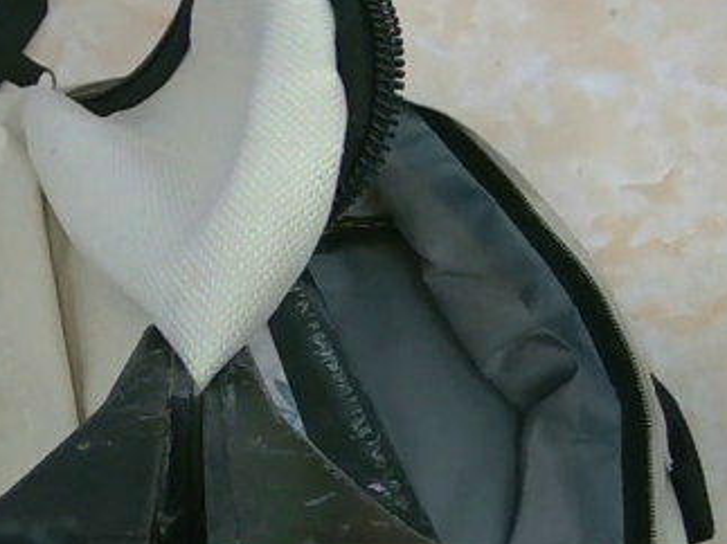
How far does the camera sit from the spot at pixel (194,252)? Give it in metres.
0.125
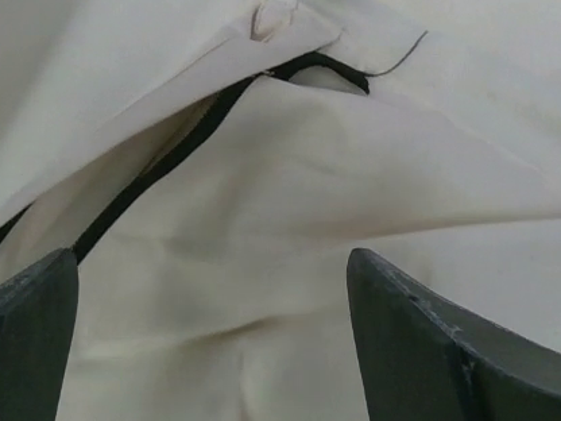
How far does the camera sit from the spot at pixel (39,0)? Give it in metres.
0.224
